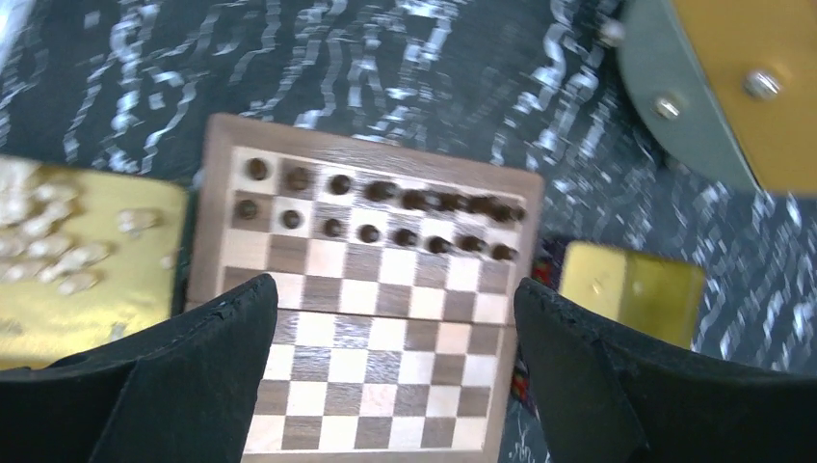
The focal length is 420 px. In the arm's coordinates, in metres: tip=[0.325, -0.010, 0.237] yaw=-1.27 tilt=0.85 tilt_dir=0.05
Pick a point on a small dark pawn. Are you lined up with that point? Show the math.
Small dark pawn: pixel (290, 217)
Where the gripper would land if lowered straight down: (329, 243)
Gap right in the picture ≈ -0.030 m
Gap up in the picture ≈ 0.021 m
Picture right, in the arm's axes = (cos(yaw), sin(yaw)) = (cos(-1.27), sin(-1.27)) = (0.296, -0.955)
Picture up, in the arm's axes = (-sin(yaw), cos(yaw)) = (0.955, 0.296)
Move = gap right · picture right + gap up · picture up = -0.030 · (0.296, -0.955) + 0.021 · (0.955, 0.296) = (0.011, 0.035) m
New position = tip + move = (0.325, -0.010) + (0.011, 0.035) = (0.336, 0.025) m
Length of the move = √(0.011² + 0.035²) = 0.037 m
Lined up (within 0.02 m)? 0.037 ≥ 0.02, so no
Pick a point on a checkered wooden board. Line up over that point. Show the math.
Checkered wooden board: pixel (379, 383)
Where the gripper would land if lowered straight down: (329, 243)
Gap right in the picture ≈ 0.043 m
Gap up in the picture ≈ -0.122 m
Picture right, in the arm's axes = (cos(yaw), sin(yaw)) = (cos(-1.27), sin(-1.27)) = (0.296, -0.955)
Picture up, in the arm's axes = (-sin(yaw), cos(yaw)) = (0.955, 0.296)
Move = gap right · picture right + gap up · picture up = 0.043 · (0.296, -0.955) + (-0.122) · (0.955, 0.296) = (-0.104, -0.077) m
New position = tip + move = (0.325, -0.010) + (-0.104, -0.077) = (0.221, -0.087) m
Length of the move = √((-0.104)² + (-0.077)²) = 0.129 m
Lined up already (within 0.02 m)? 0.129 ≥ 0.02, so no
